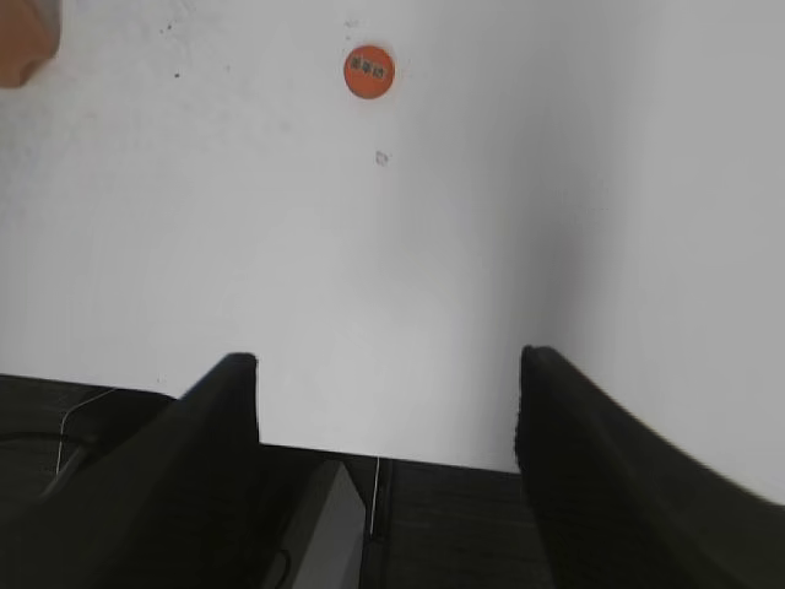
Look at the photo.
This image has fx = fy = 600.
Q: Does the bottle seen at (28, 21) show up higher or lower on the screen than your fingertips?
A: higher
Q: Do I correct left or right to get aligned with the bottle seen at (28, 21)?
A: left
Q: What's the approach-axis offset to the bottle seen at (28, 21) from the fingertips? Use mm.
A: 277 mm
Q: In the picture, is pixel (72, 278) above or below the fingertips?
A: above
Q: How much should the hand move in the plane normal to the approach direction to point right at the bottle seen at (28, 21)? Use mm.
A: left 199 mm, then up 61 mm
